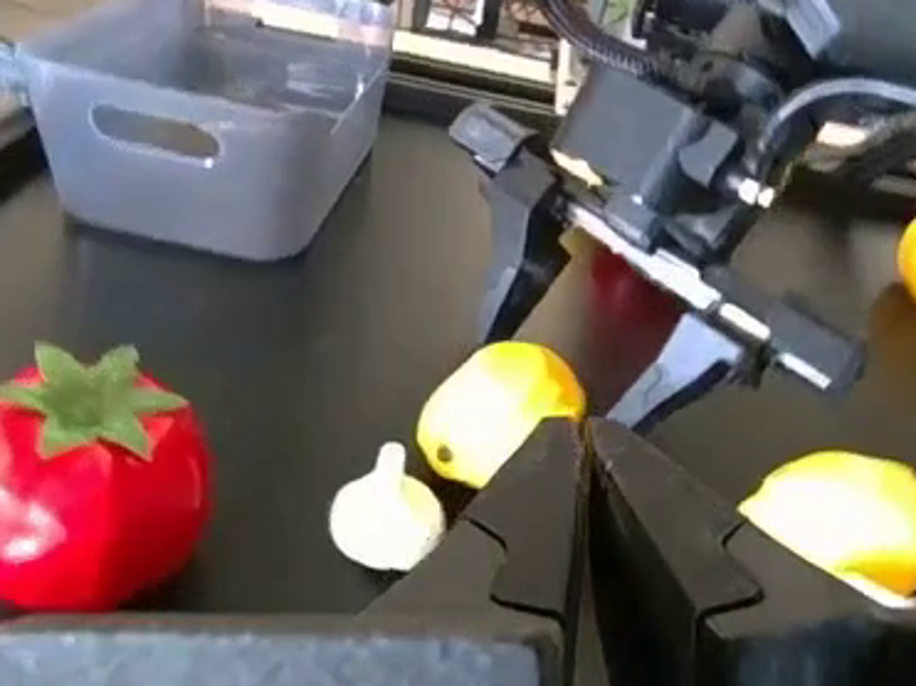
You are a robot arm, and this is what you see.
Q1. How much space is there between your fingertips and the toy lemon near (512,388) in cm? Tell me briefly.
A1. Distance is 17.0 centimetres.

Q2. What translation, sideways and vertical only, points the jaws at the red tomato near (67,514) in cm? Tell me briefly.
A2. Shift 12.1 centimetres left and 5.7 centimetres down.

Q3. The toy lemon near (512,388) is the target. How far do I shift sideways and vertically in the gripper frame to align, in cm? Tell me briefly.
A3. It's 1.1 centimetres left and 6.2 centimetres down.

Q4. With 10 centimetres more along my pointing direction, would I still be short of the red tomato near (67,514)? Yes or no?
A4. no

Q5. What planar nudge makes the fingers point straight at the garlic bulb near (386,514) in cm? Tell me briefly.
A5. Move the gripper 5.1 centimetres left and 8.8 centimetres down.

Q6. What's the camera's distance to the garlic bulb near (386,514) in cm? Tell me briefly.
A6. It's about 25.2 centimetres away.

